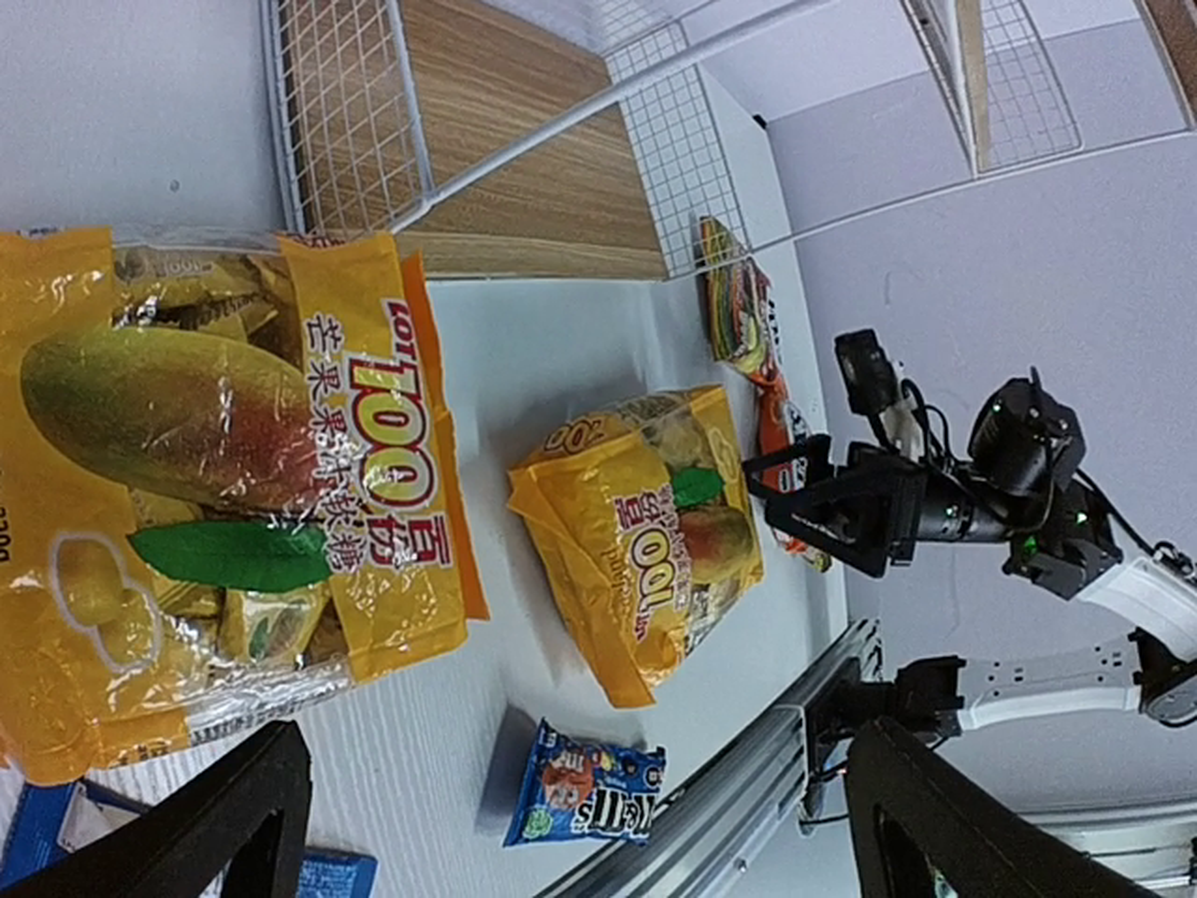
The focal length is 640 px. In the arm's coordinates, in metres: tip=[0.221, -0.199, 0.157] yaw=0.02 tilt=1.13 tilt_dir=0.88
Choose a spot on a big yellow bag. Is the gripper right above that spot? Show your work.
Big yellow bag: pixel (234, 541)
Going straight down, the gripper lands at: (291, 704)
Offset right in the image ≈ -0.021 m
Offset up in the image ≈ 0.040 m
Image right, in the arm's axes = (cos(yaw), sin(yaw)) = (cos(0.02), sin(0.02)) = (1.000, 0.020)
Image up, in the arm's axes = (-sin(yaw), cos(yaw)) = (-0.020, 1.000)
Move = offset right × image right + offset up × image up = -0.021 × (1.000, 0.020) + 0.040 × (-0.020, 1.000) = (-0.022, 0.040) m
Target = tip + move = (0.221, -0.199) + (-0.022, 0.040) = (0.199, -0.159) m
Distance to move = √((-0.022)² + 0.040²) = 0.046 m
Lined up (within 0.02 m)? 0.046 ≥ 0.02, so no
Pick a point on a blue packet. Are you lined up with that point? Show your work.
Blue packet: pixel (588, 790)
Going straight down, the gripper lands at: (291, 704)
Offset right in the image ≈ 0.180 m
Offset up in the image ≈ -0.058 m
Image right, in the arm's axes = (cos(yaw), sin(yaw)) = (cos(0.02), sin(0.02)) = (1.000, 0.020)
Image up, in the arm's axes = (-sin(yaw), cos(yaw)) = (-0.020, 1.000)
Move = offset right × image right + offset up × image up = 0.180 × (1.000, 0.020) + (-0.058) × (-0.020, 1.000) = (0.181, -0.054) m
Target = tip + move = (0.221, -0.199) + (0.181, -0.054) = (0.402, -0.253) m
Distance to move = √(0.181² + (-0.054)²) = 0.189 m
Lined up (within 0.02 m)? 0.189 ≥ 0.02, so no
